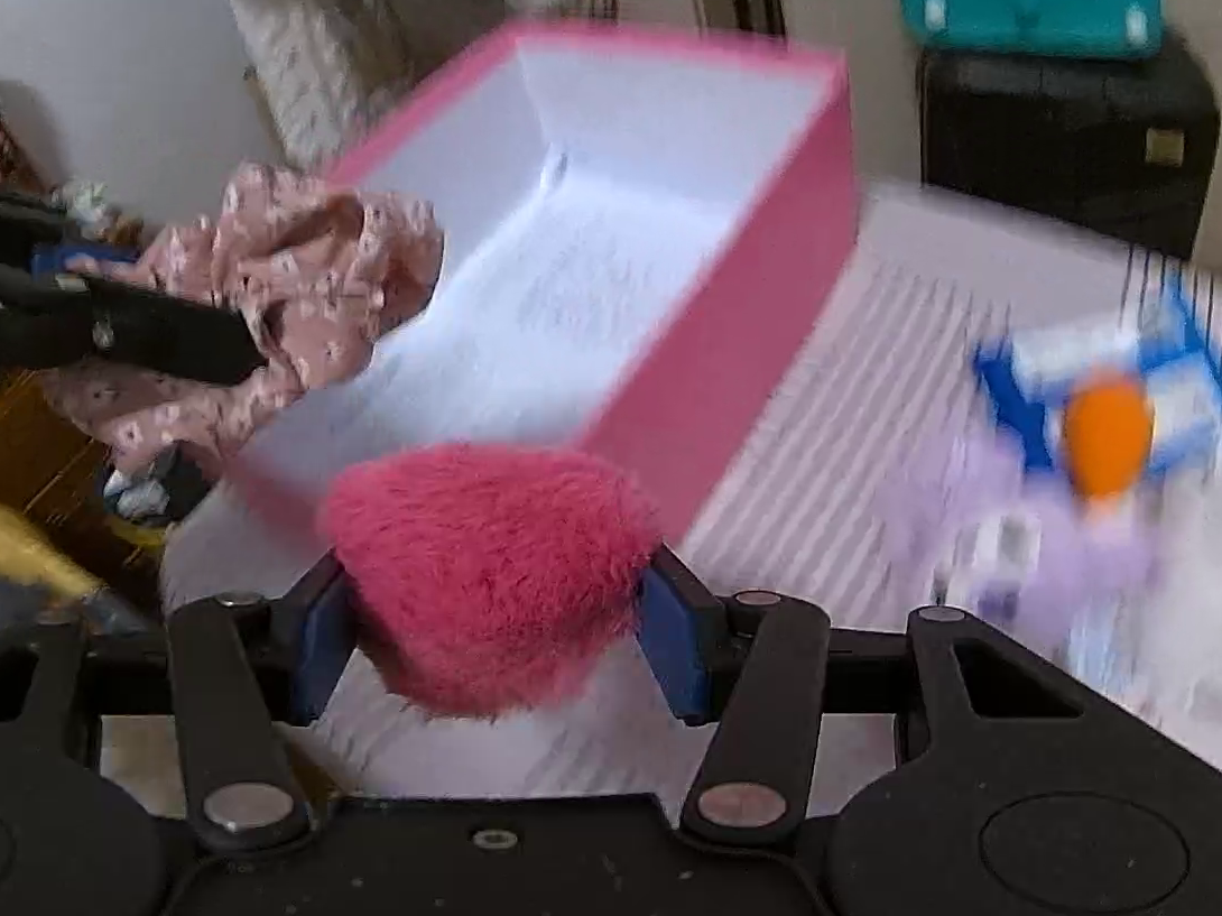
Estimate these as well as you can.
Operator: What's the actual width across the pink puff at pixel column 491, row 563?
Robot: ~5.4 cm
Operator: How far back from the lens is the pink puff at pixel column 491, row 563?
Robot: ~13.5 cm
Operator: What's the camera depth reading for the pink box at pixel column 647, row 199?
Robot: ~46.1 cm
